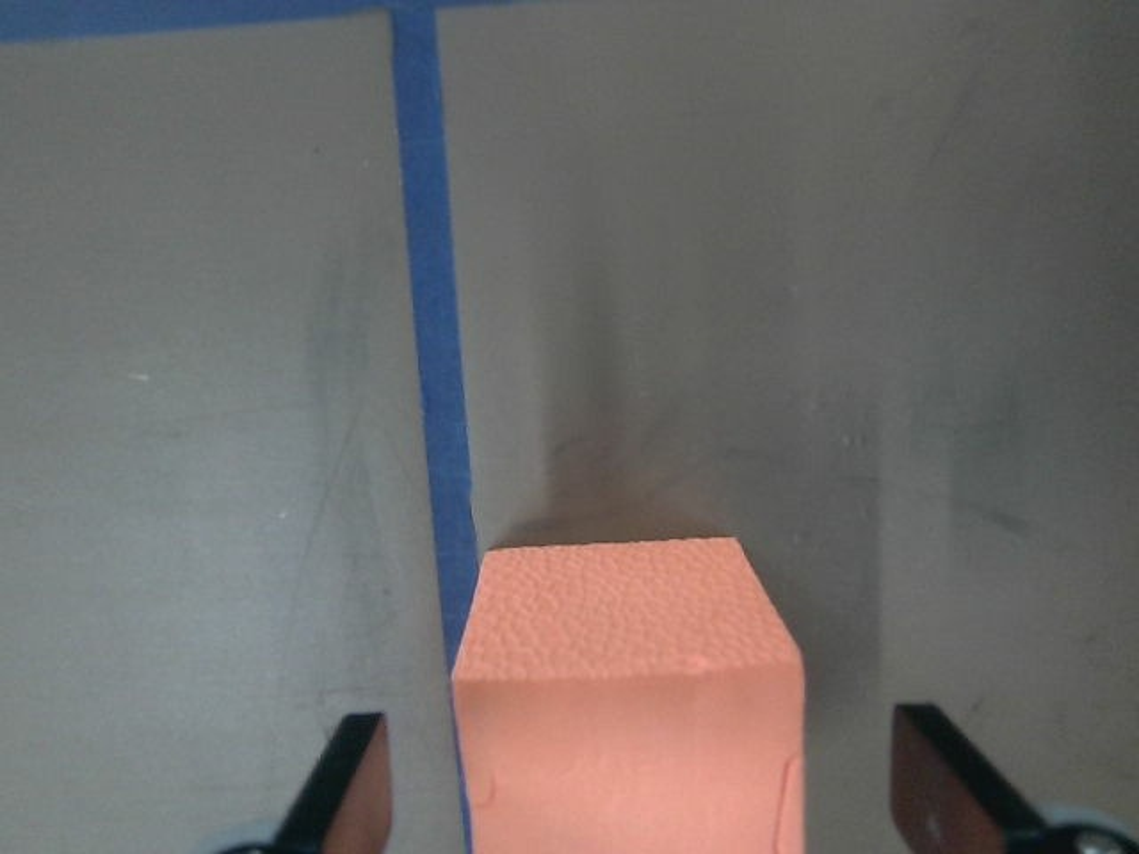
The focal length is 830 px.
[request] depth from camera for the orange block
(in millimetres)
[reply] 135
